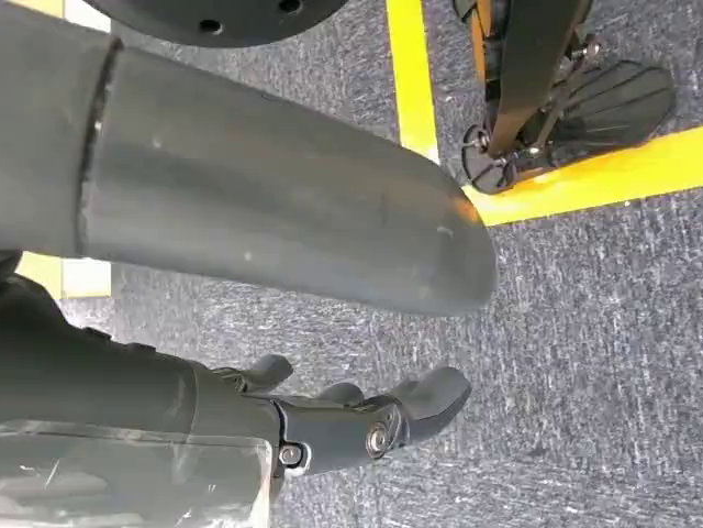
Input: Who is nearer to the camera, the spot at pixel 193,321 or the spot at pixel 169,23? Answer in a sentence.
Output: Weighing the spot at pixel 193,321 against the spot at pixel 169,23 for camera distance, the nearer is the spot at pixel 169,23.
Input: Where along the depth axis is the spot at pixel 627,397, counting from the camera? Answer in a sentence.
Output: The depth of the spot at pixel 627,397 is 50.8 cm.
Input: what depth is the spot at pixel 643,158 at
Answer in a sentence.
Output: Seen from the camera, the spot at pixel 643,158 lies at a depth of 49.9 cm.
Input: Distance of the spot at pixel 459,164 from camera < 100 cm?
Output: Yes
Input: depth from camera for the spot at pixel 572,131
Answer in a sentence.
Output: The distance from the camera to the spot at pixel 572,131 is 52.1 cm.
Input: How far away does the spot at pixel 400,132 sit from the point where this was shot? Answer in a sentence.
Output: The camera sees the spot at pixel 400,132 at a depth of 69.9 cm.
